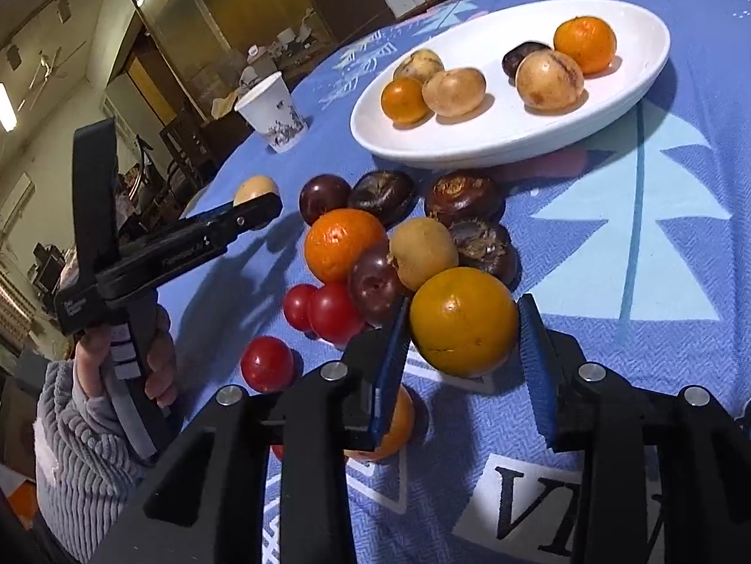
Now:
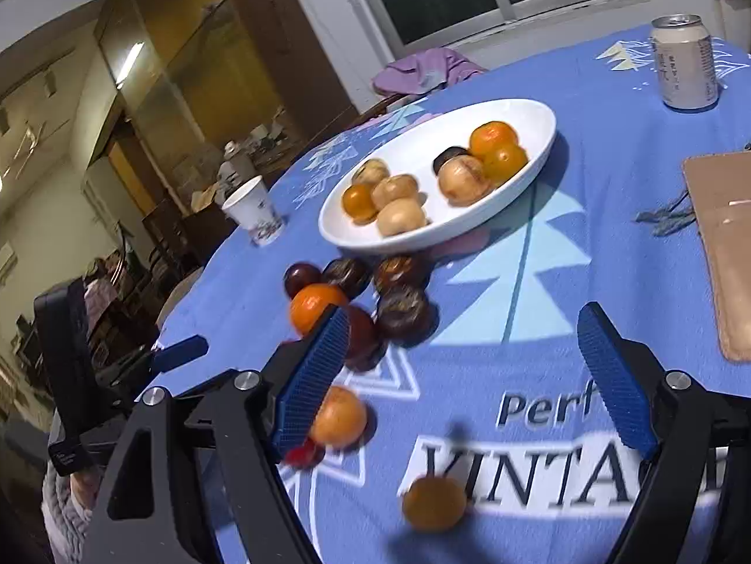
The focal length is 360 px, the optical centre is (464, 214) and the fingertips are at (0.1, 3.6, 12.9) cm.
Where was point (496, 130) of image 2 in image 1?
[592, 25]
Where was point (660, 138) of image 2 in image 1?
out of view
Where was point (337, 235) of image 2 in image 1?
[373, 140]
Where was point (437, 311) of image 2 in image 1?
[518, 258]
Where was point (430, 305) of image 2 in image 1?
[510, 251]
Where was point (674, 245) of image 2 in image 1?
out of view
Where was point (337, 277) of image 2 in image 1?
[372, 198]
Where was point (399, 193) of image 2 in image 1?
[462, 89]
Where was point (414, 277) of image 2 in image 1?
[487, 207]
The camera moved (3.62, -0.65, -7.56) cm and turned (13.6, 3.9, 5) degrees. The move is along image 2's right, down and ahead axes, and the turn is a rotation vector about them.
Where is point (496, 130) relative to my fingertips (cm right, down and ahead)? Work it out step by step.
Match in image 1: (592, 25)
Lens distortion: too large to triangulate
Depth by eye ≈ 32.1 cm
Right of the camera = (x − centre x) × depth / focal length = (496 − 464) × 32.1 / 360 = 2.9 cm
Down from the camera = (y − centre y) × depth / focal length = (130 − 214) × 32.1 / 360 = -7.5 cm
Offset = (right, down, depth) − fingertips = (2.9, -7.5, 32.1) − (0.1, 3.6, 12.9) = (2.8, -11.1, 19.2) cm
Between the fingers? no
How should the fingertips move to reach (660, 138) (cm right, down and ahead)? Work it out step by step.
Match in image 1: out of view, so can't triangulate
Depth by eye ≈ 28.5 cm
Right of the camera ≈ 17.6 cm
Down from the camera ≈ -6.8 cm
Offset = (right, down, depth) − fingertips = (17.6, -6.8, 28.5) − (0.1, 3.6, 12.9) = (17.5, -10.4, 15.6) cm
Between the fingers? no
